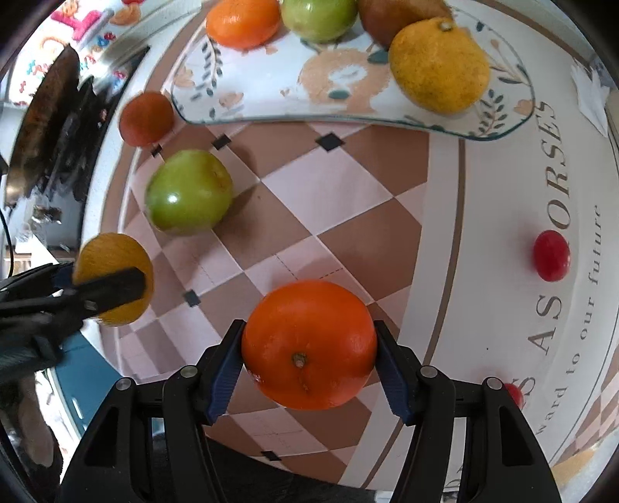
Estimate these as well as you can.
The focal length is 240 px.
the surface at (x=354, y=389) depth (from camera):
9.0cm
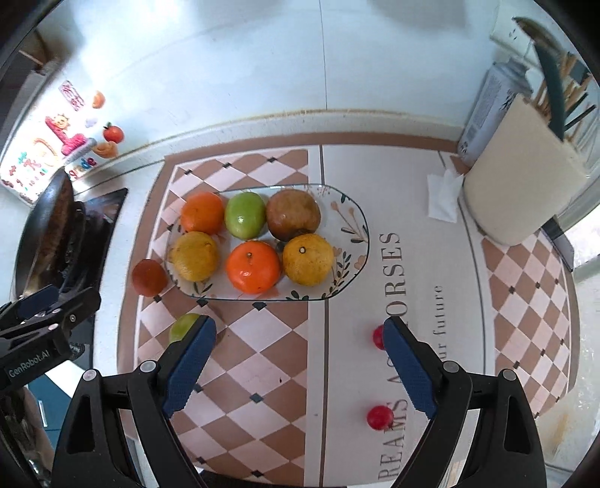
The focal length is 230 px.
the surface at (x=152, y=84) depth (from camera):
25.2cm
